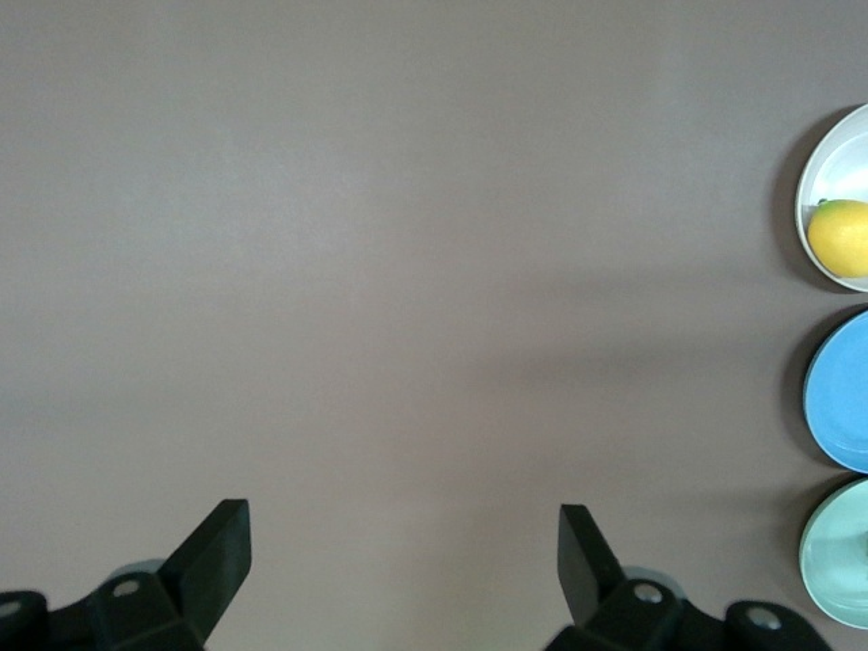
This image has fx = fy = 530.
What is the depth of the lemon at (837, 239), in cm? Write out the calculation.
Physical span: about 7.8 cm
Edges: (837, 200), (837, 274)
Apparent span = 274 - 200 = 74 px
Distance from the camera = focal length * physical span / apparent span = 530 * 7.8 / 74 = 55.9 cm
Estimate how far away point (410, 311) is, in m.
0.57
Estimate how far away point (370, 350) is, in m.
0.58
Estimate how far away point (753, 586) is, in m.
0.63
